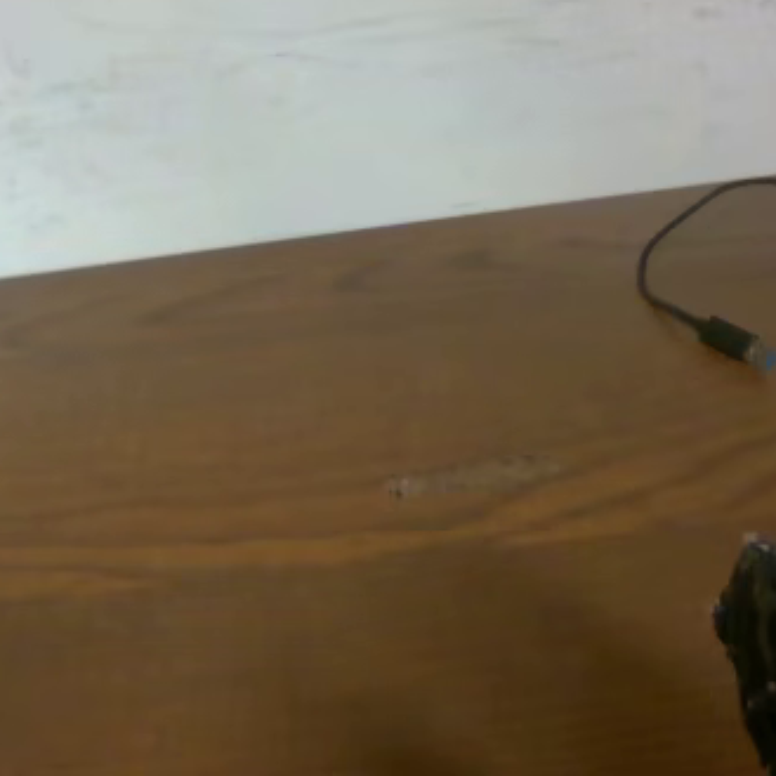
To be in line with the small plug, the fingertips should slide 22cm to the right.
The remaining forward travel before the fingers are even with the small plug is 31cm.
